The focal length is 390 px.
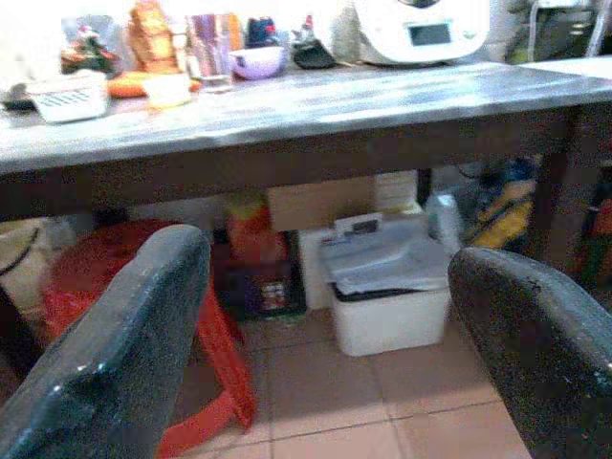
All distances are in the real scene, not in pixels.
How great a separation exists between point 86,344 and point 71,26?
1144mm

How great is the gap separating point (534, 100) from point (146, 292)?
0.588 metres

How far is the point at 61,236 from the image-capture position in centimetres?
101.4

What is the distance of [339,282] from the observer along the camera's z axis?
3.078ft

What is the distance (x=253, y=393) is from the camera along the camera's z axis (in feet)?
3.250

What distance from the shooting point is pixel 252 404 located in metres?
0.924

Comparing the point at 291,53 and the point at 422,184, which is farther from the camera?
the point at 422,184

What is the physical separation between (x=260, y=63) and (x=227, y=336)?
0.611m

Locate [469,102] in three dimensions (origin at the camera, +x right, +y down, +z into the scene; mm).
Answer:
(215, -169, 524)

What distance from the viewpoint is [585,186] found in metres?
0.631

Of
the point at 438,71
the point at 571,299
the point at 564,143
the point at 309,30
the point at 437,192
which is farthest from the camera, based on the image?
the point at 437,192

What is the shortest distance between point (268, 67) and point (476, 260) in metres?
0.906

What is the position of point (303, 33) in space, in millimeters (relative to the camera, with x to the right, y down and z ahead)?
(-17, -507, 1013)

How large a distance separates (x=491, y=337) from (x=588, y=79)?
68.8 centimetres

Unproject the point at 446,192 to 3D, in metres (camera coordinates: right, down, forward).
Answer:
(0.429, -0.112, 1.230)

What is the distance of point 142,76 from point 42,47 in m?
0.379

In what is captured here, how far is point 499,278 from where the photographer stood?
0.083 metres

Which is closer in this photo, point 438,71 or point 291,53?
point 438,71

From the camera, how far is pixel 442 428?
2.862 feet

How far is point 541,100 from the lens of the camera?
52.2cm

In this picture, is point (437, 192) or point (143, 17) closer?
point (143, 17)

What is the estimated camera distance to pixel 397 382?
0.980 meters

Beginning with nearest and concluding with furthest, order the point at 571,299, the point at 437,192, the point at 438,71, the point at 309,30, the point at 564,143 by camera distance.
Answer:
the point at 571,299
the point at 564,143
the point at 438,71
the point at 309,30
the point at 437,192
